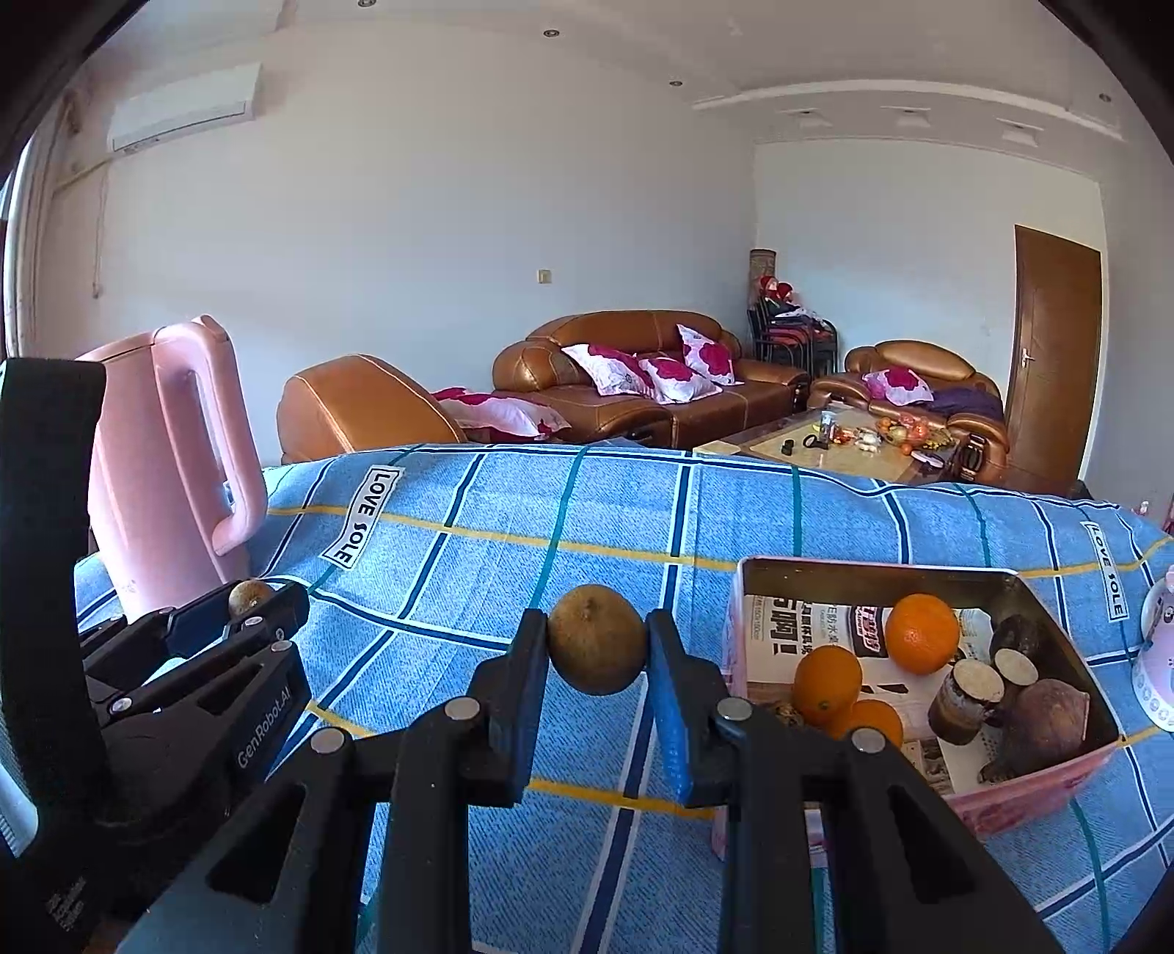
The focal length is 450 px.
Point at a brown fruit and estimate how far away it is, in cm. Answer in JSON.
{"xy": [596, 637], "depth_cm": 10.6}
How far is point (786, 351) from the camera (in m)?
3.38
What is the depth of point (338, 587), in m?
0.28
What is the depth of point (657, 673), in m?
0.10
